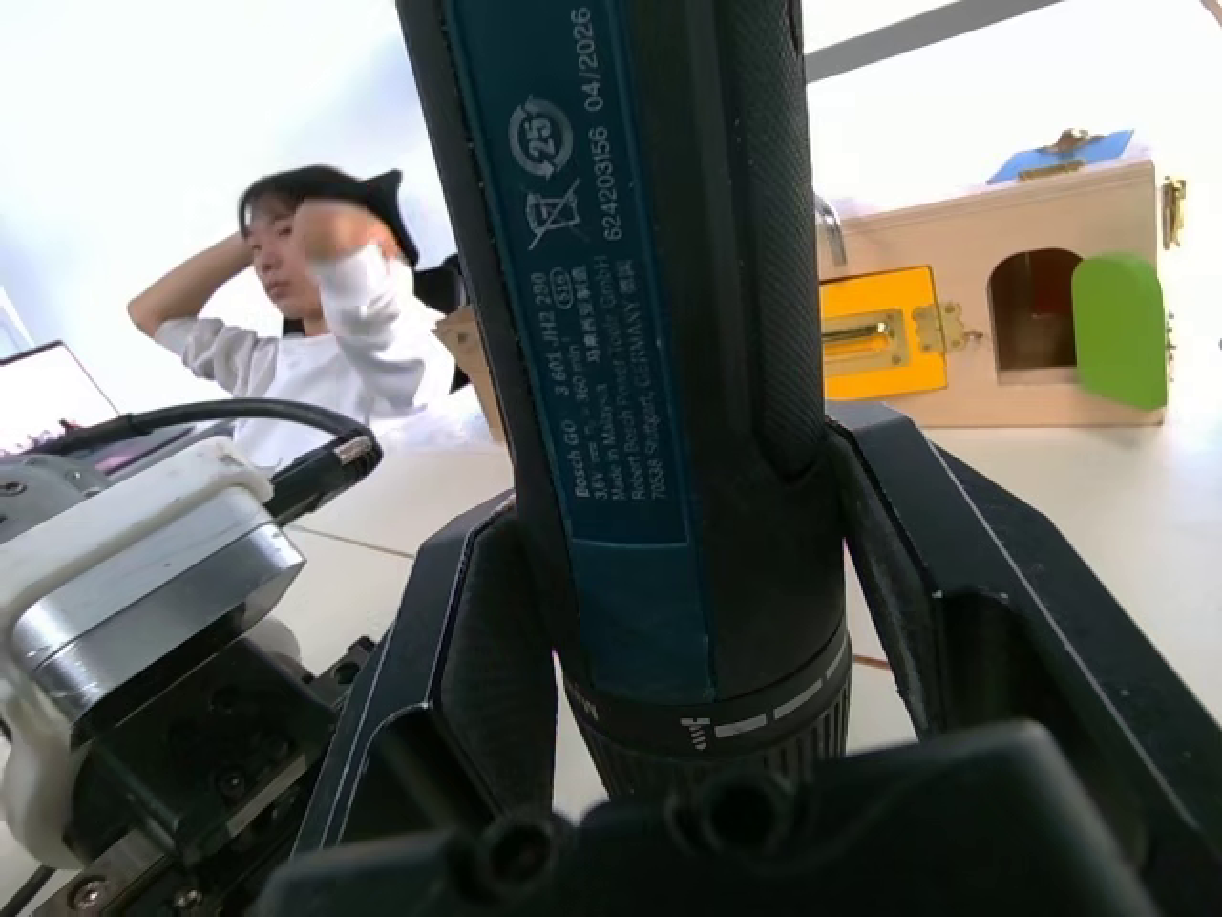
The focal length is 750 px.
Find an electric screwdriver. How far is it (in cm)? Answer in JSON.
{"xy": [621, 142], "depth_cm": 6.3}
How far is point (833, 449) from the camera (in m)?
0.081
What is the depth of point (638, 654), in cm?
8.4
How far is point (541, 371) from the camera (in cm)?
7.2
